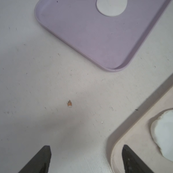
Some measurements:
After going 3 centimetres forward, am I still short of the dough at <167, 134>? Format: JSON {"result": true}
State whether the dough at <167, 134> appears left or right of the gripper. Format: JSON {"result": "right"}
